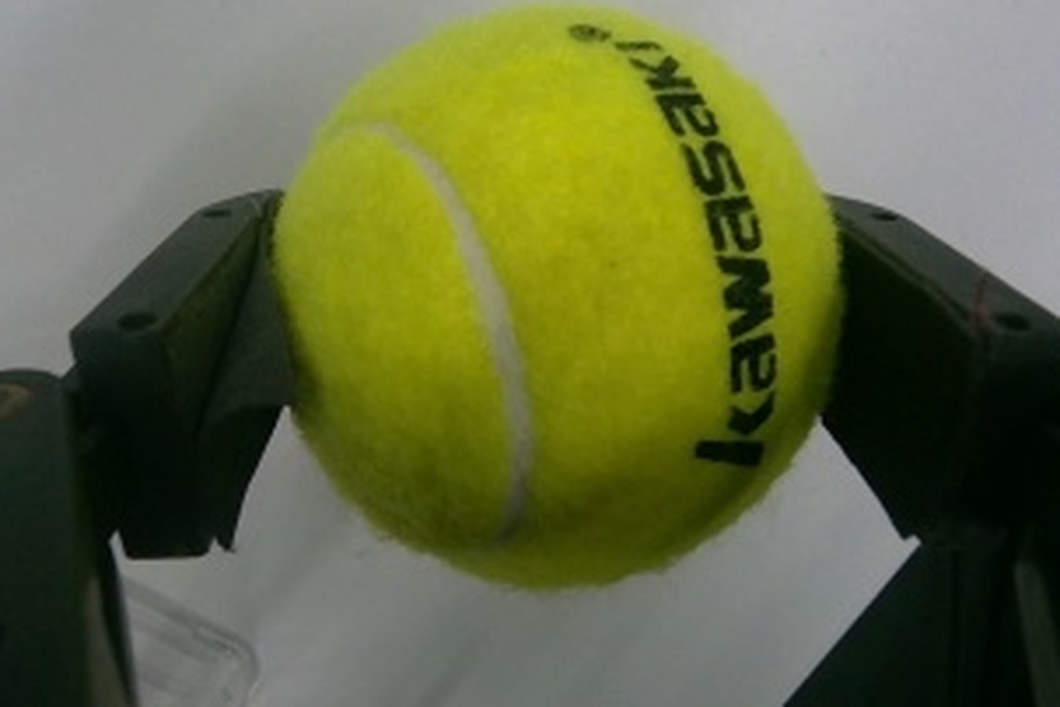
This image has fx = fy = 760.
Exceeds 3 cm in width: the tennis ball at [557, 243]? Yes.
